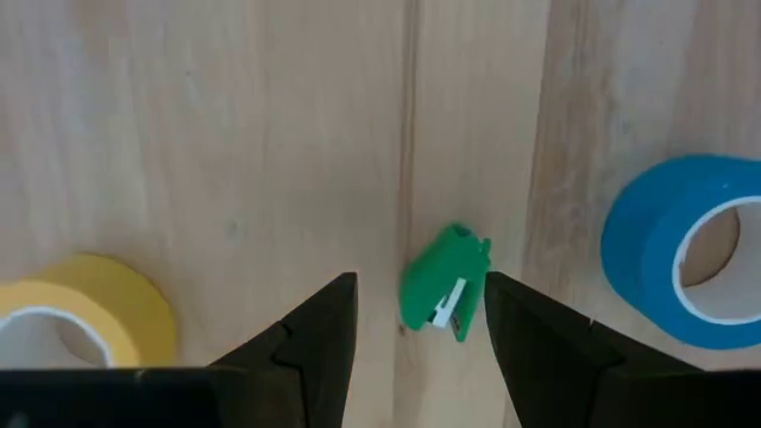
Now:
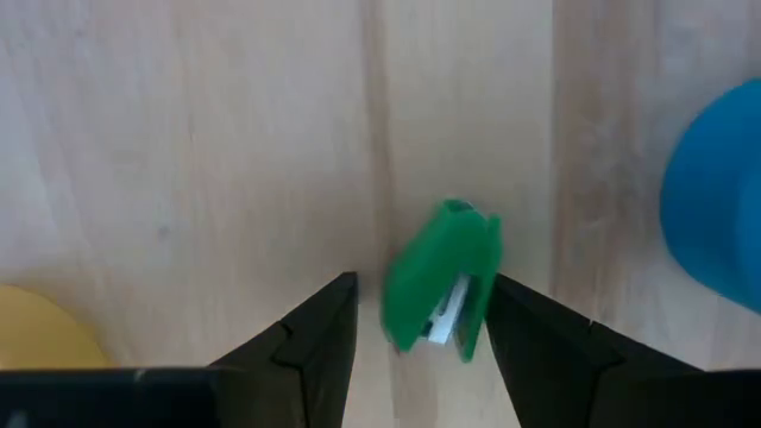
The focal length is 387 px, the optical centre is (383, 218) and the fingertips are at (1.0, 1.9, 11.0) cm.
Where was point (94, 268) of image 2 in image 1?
[172, 250]
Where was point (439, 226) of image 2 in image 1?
[448, 245]
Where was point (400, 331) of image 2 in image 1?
[410, 317]
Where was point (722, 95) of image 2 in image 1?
[653, 166]
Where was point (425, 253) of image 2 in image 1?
[436, 260]
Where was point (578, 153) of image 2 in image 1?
[547, 199]
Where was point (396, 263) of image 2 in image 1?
[410, 265]
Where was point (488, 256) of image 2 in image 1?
[481, 268]
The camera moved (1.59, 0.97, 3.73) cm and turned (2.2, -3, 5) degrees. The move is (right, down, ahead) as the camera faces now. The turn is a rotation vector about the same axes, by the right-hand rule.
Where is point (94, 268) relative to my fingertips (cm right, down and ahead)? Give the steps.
Same point in image 1: (172, 250)
Lens distortion: small
Corrected for the turn = (172, 250) rotated by (-2.2, 3, -5) degrees = (201, 281)
Disparity in x = 201 - 94 = 107 px
Pixels from centre = 201 - 383 = -182 px
Depth = (focal length * move right - pixels from centre * move ahead) / disparity = (387 * 1.59 - (-182) * 3.73) / 107 = (615.33 - (-678.86)) / 107 = 1294.19 / 107 = 12.1 cm
Right of the camera: about -9.2 cm
Down from the camera: about 1.6 cm
From the fingertips = (right, down, depth) - fingertips = (-9.2, 1.6, 12.1) - (1.0, 1.9, 11.0) = (-10.2, -0.3, 1.1) cm
If I closed now, would that point be between the fingertips? no
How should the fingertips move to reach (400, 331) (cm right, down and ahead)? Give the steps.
Same point in image 1: (410, 317)
Lens distortion: small
Corrected for the turn = (410, 317) rotated by (-2.2, 3, -5) degrees = (440, 330)
Disparity in x = 440 - 400 = 40 px
Pixels from centre = 440 - 383 = 57 px
Depth = (focal length * move right - pixels from centre * move ahead) / disparity = (387 * 1.59 - 57 * 3.73) / 40 = (615.33 - 212.61) / 40 = 402.72 / 40 = 10.1 cm
Right of the camera = (x - centre x) * depth / focal length = (400 - 383) * 10.1 / 387 = 0.4 cm
Down from the camera = (y - centre y) * depth / focal length = (331 - 218) * 10.1 / 387 = 2.9 cm
From the fingertips = (right, down, depth) - fingertips = (0.4, 2.9, 10.1) - (1.0, 1.9, 11.0) = (-0.6, 1.0, -0.9) cm
If I closed now, would that point be between the fingertips? yes
